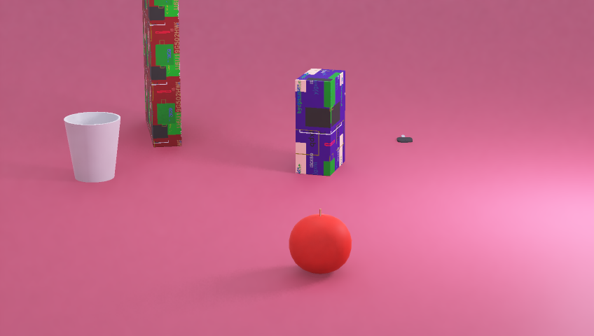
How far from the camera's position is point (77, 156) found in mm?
2374

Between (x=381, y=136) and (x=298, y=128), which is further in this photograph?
(x=381, y=136)

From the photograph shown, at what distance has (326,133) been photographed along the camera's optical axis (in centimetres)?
239.8

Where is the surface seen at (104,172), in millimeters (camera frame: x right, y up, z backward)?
(-311, -7, -2384)

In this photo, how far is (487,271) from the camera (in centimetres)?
196.4

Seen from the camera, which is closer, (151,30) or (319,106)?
(319,106)

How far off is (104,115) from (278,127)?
1.386 ft

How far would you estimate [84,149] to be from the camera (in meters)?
2.36

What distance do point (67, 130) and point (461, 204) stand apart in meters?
0.64

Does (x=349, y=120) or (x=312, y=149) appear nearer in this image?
(x=312, y=149)

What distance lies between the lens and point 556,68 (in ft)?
10.68

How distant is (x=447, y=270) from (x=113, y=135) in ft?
2.19

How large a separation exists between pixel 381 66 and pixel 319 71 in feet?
2.79

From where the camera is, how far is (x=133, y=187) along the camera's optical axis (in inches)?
92.65

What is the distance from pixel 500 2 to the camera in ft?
13.58

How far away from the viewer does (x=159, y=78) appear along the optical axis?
101.10 inches

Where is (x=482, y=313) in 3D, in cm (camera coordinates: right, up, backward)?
(22.9, -18.0, -181.5)
